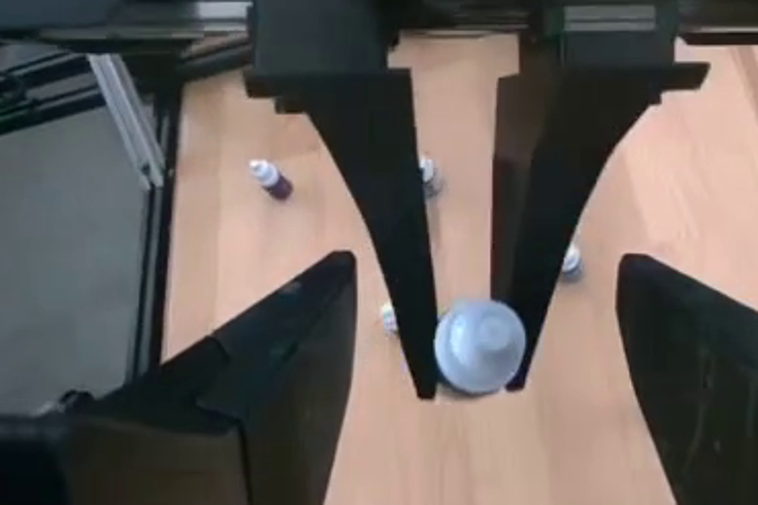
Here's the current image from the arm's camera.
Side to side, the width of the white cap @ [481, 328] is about 16 mm.
